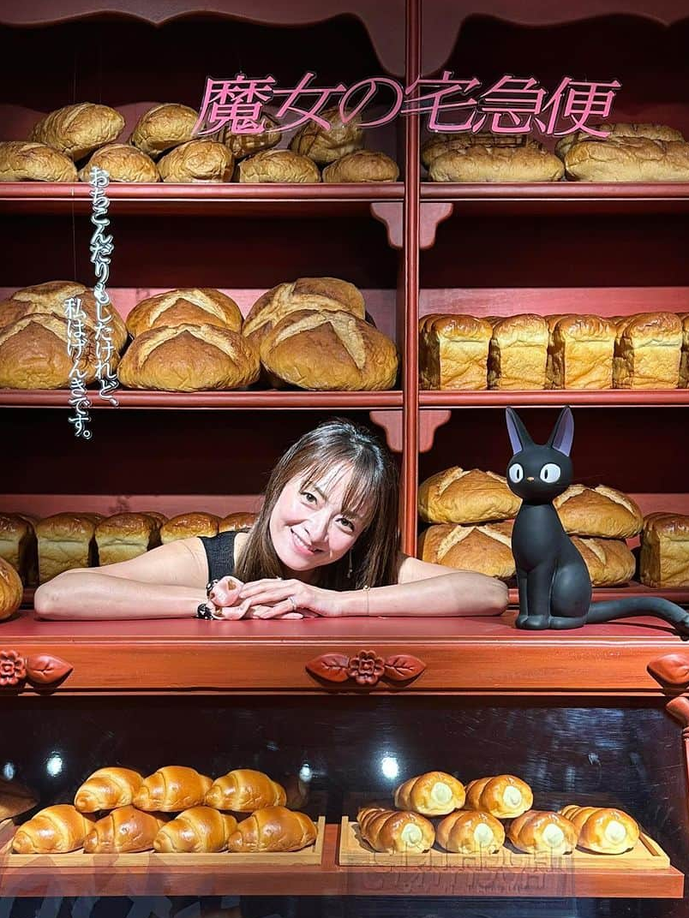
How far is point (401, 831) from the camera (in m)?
1.656
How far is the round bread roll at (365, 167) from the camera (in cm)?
274.8
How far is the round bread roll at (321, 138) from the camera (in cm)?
284.8
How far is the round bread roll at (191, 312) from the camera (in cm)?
291.8
